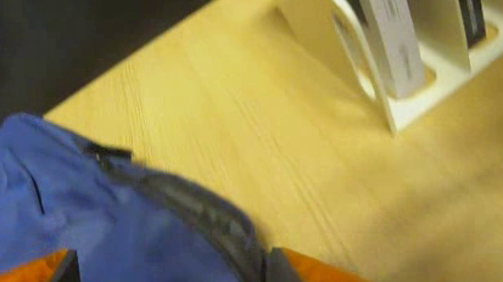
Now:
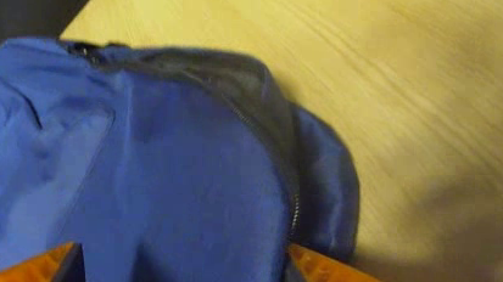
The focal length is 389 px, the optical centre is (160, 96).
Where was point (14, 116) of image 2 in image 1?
[16, 188]
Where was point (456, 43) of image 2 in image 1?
[408, 227]
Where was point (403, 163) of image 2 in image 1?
out of view
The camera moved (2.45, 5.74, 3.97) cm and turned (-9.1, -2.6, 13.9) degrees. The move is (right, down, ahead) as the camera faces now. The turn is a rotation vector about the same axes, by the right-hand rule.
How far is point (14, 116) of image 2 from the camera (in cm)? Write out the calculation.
Same point in image 1: (16, 188)
Lens distortion: too large to triangulate
Depth by eye ~ 33.4 cm
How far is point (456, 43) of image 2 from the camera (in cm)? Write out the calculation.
Same point in image 1: (408, 227)
Lens distortion: too large to triangulate
Depth by eye ~ 17.2 cm
